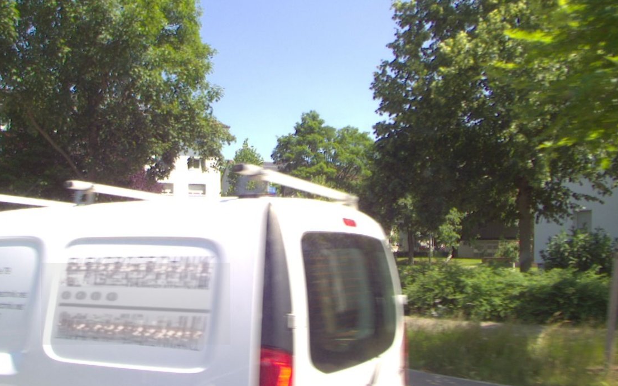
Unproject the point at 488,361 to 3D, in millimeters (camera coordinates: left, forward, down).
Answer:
(-2022, 6479, 1863)

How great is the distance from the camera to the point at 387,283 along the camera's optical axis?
266 centimetres

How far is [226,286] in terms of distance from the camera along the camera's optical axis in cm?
199

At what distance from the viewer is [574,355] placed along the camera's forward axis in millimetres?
6263

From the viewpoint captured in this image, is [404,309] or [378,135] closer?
[404,309]

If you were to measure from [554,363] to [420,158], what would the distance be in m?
8.97

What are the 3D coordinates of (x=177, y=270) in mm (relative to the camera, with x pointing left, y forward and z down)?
(519, 2088, 290)

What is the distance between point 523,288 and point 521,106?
5.02m

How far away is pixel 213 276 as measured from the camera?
202 centimetres

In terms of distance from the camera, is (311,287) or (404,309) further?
(404,309)

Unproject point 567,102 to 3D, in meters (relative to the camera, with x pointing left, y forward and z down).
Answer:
(-2.57, 6.17, -0.85)

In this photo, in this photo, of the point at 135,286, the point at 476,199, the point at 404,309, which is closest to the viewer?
the point at 135,286

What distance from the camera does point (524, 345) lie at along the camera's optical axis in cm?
663

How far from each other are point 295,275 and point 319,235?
0.25 meters

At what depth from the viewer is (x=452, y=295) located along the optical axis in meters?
10.6

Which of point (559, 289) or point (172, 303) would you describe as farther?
point (559, 289)

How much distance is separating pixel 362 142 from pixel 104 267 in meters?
68.8

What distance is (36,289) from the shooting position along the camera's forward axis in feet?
7.68

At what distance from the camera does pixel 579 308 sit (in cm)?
977

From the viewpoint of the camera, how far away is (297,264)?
6.41 feet

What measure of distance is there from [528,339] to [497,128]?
29.8 feet

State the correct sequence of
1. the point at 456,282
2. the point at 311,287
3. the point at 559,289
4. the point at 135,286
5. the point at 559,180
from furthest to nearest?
1. the point at 559,180
2. the point at 456,282
3. the point at 559,289
4. the point at 135,286
5. the point at 311,287

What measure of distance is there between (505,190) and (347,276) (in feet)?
40.6
